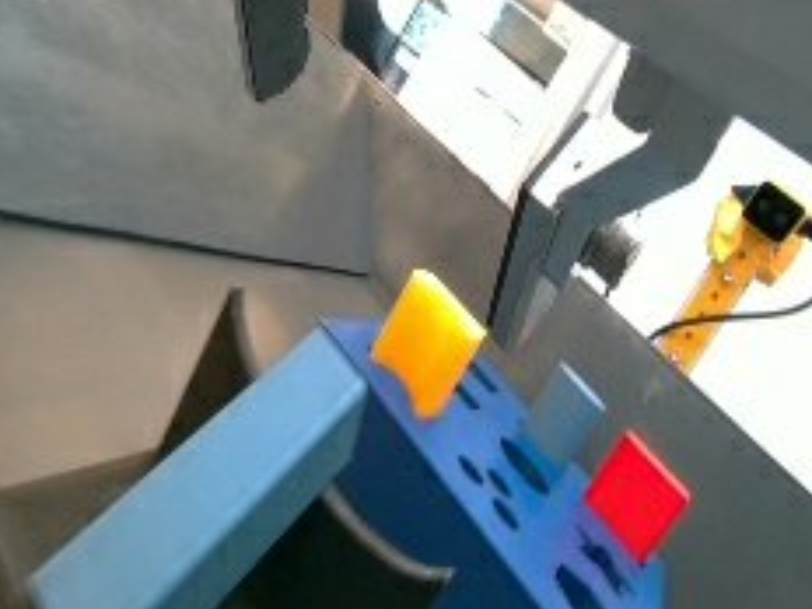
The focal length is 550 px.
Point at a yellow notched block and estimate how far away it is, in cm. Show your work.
Location: (428, 337)
Edge pixels: (387, 322), (462, 367)
Apparent size = sqrt((462 - 387)^2 + (367 - 322)^2) = 87 px
True size: about 5.1 cm
Distance from the camera = focal length * true size / apparent size = 550 * 5.1 / 87 = 32.2 cm
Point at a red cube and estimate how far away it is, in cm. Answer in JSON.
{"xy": [635, 491], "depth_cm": 39.8}
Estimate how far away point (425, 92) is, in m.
2.66
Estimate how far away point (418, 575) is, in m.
0.18
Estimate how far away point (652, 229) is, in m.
2.38
